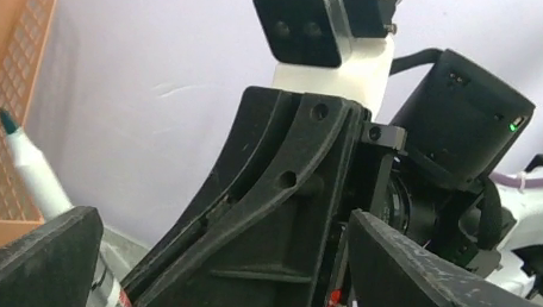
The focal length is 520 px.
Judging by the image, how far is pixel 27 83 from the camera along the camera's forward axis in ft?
1.865

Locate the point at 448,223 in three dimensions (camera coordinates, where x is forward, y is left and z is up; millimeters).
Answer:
(317, -107, -42)

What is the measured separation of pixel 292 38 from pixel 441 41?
477 mm

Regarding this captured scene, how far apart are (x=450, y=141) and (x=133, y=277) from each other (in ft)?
0.614

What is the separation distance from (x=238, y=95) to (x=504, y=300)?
0.623 metres

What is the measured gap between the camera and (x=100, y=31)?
26.25 inches

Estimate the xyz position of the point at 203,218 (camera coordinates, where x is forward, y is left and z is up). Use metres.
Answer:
(0.200, 0.027, -0.025)

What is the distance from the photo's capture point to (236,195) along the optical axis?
211mm

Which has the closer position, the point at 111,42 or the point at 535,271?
the point at 535,271

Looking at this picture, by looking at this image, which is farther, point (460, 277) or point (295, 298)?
point (295, 298)

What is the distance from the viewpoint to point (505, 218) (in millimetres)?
348

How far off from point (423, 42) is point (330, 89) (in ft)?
1.532

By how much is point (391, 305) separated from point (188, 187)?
654 millimetres

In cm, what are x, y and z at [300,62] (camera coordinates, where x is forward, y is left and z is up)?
(25.7, -1.4, 4.5)

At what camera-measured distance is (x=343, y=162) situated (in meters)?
0.216

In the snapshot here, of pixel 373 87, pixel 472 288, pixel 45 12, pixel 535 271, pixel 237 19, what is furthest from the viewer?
pixel 237 19

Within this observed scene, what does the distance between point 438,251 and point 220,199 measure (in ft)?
0.570

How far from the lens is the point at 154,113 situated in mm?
705

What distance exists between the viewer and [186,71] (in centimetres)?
68.4

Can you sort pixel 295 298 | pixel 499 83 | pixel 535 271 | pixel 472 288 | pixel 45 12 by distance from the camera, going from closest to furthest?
pixel 472 288 < pixel 295 298 < pixel 499 83 < pixel 535 271 < pixel 45 12

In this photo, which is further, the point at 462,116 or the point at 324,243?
the point at 462,116

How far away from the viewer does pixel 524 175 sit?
447 millimetres

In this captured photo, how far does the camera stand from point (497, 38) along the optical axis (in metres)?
0.675
